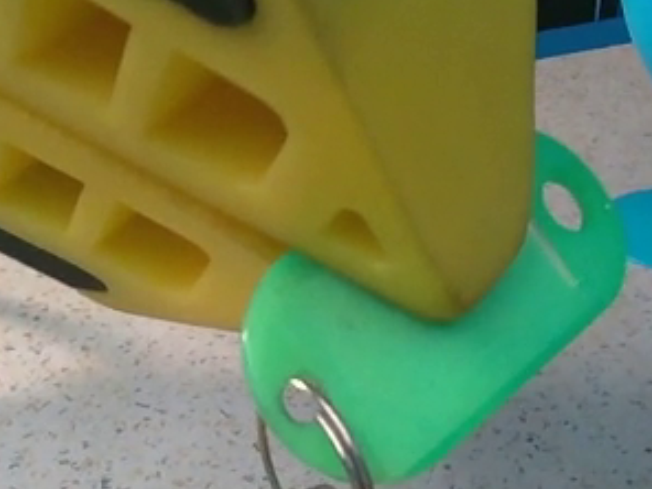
lens-to-point (360, 338) distance: 7.4 centimeters
spatial distance point (648, 302) to point (564, 40): 33.8 centimeters
3D distance between point (360, 338) and point (278, 69): 2.5 centimeters
point (648, 302) camera distance: 36.9 centimeters
point (470, 388) z-depth: 7.7 centimeters
point (183, 18) depth from viewpoint: 5.8 centimeters
further back: point (564, 40) or point (278, 69): point (564, 40)
